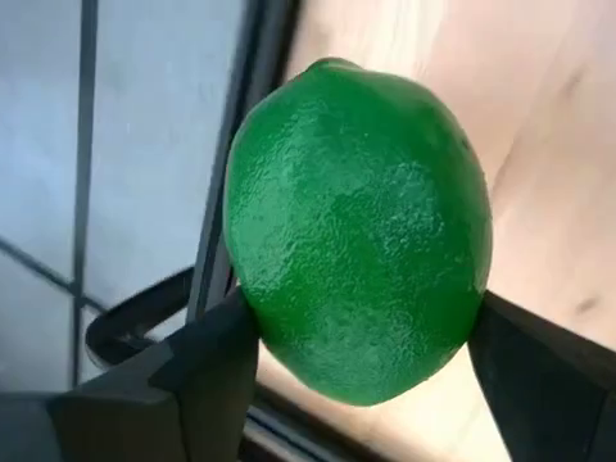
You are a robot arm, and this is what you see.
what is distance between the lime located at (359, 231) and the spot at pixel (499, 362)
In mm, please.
40 millimetres
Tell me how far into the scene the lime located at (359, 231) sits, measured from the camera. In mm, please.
79 millimetres
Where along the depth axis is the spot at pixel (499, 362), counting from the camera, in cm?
8.3 centimetres
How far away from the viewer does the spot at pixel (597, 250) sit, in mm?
167 millimetres
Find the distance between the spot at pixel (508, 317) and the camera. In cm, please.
8.1 centimetres
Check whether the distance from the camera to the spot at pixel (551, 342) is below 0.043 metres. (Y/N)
N
